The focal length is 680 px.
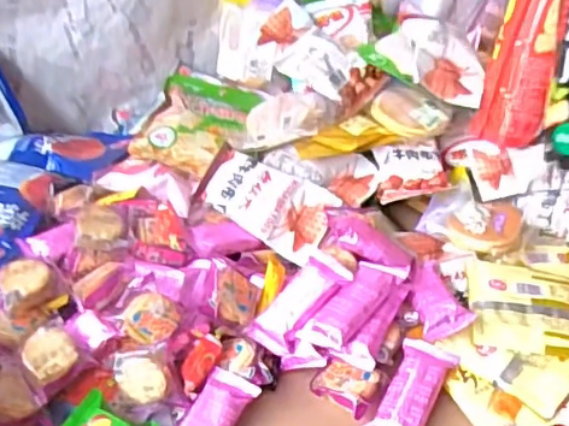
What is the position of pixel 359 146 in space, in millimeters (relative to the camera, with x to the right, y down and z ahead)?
(74, -63, 681)

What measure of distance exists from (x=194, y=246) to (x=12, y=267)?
153mm

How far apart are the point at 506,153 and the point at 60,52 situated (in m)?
0.495

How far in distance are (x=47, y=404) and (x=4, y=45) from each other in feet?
1.414

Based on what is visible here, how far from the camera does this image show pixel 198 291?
561mm

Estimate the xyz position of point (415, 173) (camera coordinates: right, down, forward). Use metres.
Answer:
(0.128, -0.035, 0.673)

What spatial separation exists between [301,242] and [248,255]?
0.052 meters

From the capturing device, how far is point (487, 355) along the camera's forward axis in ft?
1.785

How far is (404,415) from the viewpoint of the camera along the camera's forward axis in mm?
502

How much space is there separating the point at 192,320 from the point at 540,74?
40.1 centimetres

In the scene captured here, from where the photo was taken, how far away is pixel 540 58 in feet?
2.160

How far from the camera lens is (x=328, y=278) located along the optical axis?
1.836 ft

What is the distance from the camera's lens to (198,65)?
2.764 feet

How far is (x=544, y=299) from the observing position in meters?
0.586

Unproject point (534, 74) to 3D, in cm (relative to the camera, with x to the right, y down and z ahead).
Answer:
(23.7, -12.8, 66.4)

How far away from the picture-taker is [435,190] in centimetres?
67.5

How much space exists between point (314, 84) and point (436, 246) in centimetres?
21.1

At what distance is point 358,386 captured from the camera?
52.3 cm
